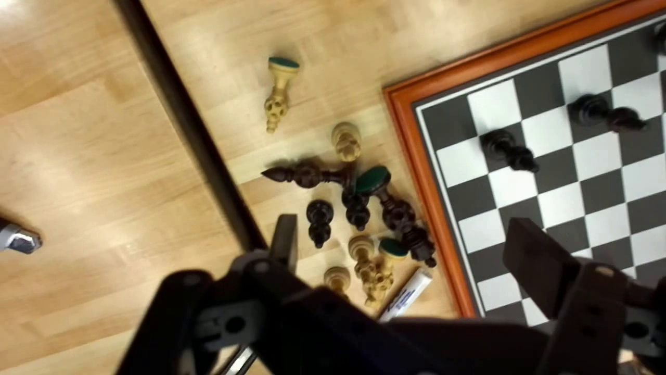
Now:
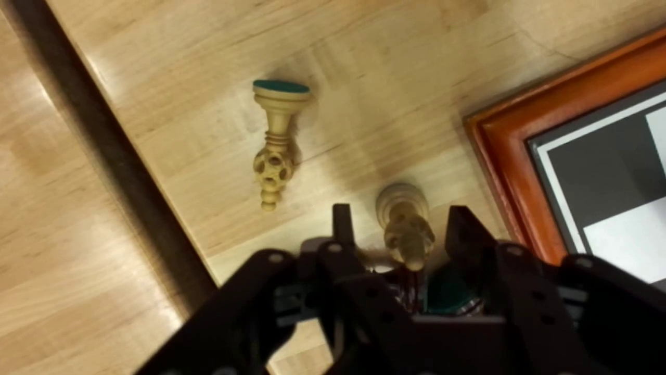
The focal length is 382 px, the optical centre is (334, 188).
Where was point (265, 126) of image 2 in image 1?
[272, 83]
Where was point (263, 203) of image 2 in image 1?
[267, 128]
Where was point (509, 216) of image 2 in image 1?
[402, 144]
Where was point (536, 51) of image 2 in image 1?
[421, 56]
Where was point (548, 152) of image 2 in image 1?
[421, 110]
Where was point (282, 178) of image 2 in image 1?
[281, 114]
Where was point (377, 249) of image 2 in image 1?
[331, 160]
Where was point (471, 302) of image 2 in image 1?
[377, 185]
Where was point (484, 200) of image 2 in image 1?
[390, 134]
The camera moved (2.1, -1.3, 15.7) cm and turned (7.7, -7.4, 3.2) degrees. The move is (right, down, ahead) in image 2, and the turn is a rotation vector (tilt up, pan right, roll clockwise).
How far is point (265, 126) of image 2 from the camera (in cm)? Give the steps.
Match in image 1: (272, 83)
Lens distortion: small
Without the rotation = (272, 83) rotated by (-7.7, 7.4, -3.2) degrees = (319, 140)
Shift in x = 319 − 265 = 54 px
Pixels from centre = 319 − 334 = -15 px
Depth = (focal length × move right − pixels from centre × move ahead) / shift = (382 × 2.1 − (-15) × 15.7) / 54 = (802.2 − (-235.5)) / 54 = 1037.7 / 54 = 19.2 cm
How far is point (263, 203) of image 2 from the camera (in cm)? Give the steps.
Match in image 1: (267, 128)
Lens distortion: small
Without the rotation = (267, 128) rotated by (-7.7, 7.4, -3.2) degrees = (316, 183)
Shift in x = 316 − 263 = 53 px
Pixels from centre = 316 − 334 = -18 px
Depth = (focal length × move right − pixels from centre × move ahead) / shift = (382 × 2.1 − (-18) × 15.7) / 53 = (802.2 − (-282.6)) / 53 = 1084.8 / 53 = 20.5 cm
